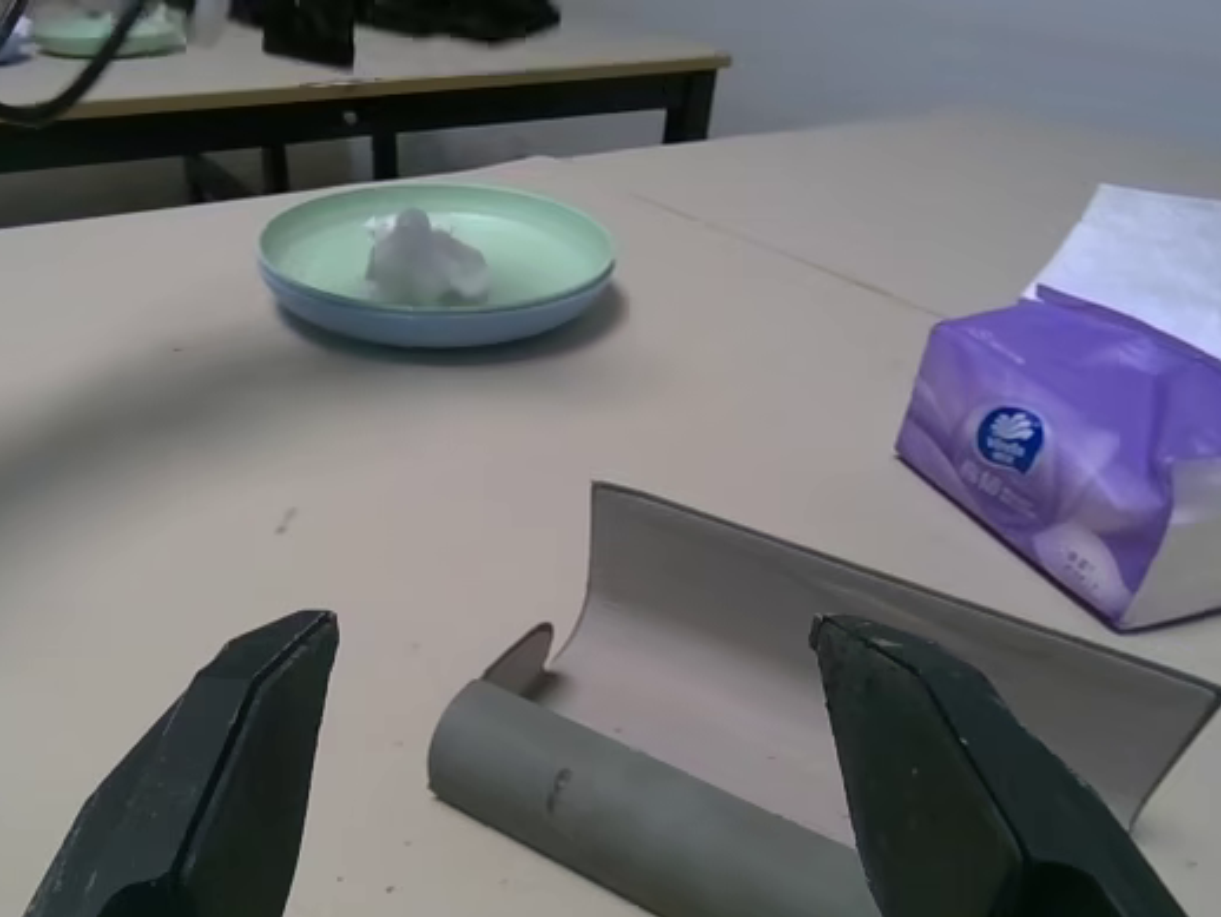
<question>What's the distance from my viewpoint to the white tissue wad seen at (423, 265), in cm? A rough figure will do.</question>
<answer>Estimated at 44 cm.</answer>
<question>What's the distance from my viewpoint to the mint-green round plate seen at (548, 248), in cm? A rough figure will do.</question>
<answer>Estimated at 53 cm.</answer>
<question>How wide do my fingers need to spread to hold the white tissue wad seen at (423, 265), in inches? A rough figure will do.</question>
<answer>About 2 in, judging by the image.</answer>
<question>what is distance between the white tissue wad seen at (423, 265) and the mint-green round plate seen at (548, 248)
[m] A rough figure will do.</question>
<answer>Estimated: 0.11 m.</answer>
